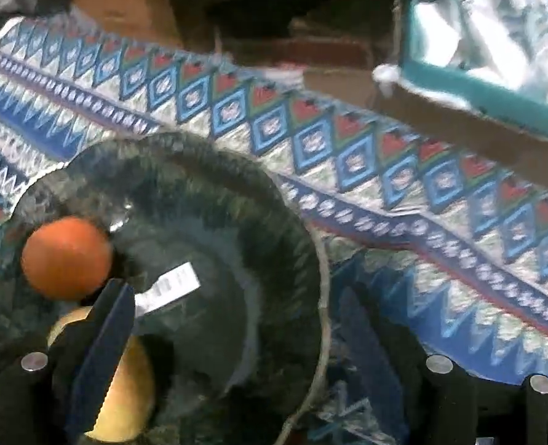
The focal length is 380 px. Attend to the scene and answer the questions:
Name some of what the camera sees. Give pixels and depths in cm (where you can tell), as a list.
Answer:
- teal box [511,102]: 32.3 cm
- yellow-green mango [130,394]: 17.7 cm
- dark glass plate [253,195]

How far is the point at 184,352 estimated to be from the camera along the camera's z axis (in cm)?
23.1

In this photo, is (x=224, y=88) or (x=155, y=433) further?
(x=224, y=88)

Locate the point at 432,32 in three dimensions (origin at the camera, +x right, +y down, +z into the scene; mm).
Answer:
(201, -227, 395)

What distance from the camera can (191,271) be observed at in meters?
0.254

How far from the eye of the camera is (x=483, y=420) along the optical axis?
64mm

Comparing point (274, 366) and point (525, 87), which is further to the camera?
point (525, 87)

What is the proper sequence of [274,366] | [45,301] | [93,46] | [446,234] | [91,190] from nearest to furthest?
1. [274,366]
2. [446,234]
3. [45,301]
4. [91,190]
5. [93,46]

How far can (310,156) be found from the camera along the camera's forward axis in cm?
27.3

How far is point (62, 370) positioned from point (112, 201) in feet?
0.765

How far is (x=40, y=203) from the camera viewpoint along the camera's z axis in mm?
258

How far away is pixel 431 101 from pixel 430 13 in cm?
14.6

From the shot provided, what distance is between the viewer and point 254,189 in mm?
228

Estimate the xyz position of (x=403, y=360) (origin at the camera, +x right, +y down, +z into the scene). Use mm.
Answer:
(29, 31, 77)

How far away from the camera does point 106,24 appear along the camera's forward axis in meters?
0.770

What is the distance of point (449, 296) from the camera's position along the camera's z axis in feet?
0.696

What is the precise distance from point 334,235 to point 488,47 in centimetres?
30.4

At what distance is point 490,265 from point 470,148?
0.234 metres
